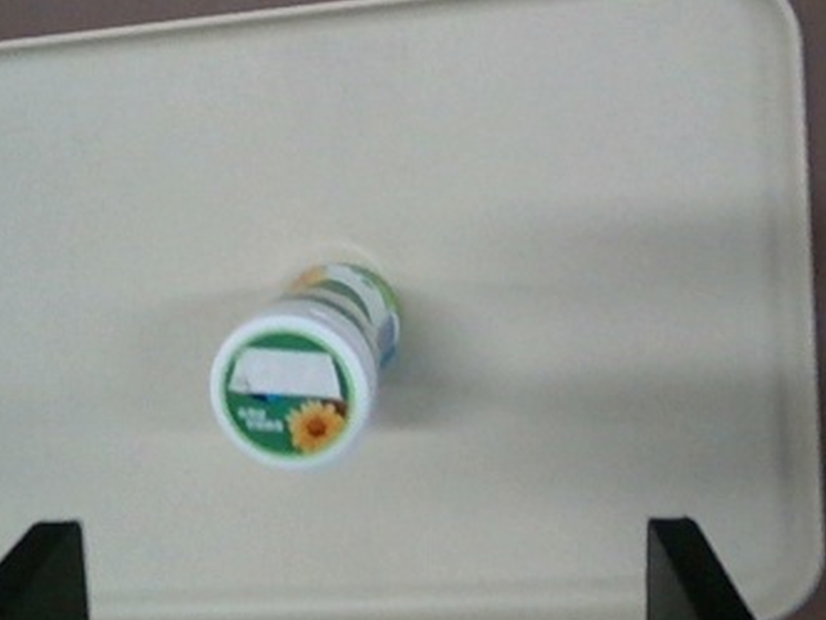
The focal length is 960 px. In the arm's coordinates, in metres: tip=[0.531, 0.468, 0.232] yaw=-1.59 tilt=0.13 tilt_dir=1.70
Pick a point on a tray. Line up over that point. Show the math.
Tray: pixel (618, 221)
Where the gripper would land: (483, 242)
Offset right in the image ≈ 0.054 m
Offset up in the image ≈ 0.008 m
Image right, in the arm's axes = (cos(yaw), sin(yaw)) = (cos(-1.59), sin(-1.59)) = (-0.019, -1.000)
Image up, in the arm's axes = (-sin(yaw), cos(yaw)) = (1.000, -0.019)
Move = offset right · image right + offset up · image up = 0.054 · (-0.019, -1.000) + 0.008 · (1.000, -0.019) = (0.007, -0.054) m
Goal = tip + move = (0.531, 0.468) + (0.007, -0.054) = (0.538, 0.414) m
Distance to move = √(0.007² + (-0.054)²) = 0.054 m
Lined up to begin with (within 0.02 m)? 0.054 ≥ 0.02, so no
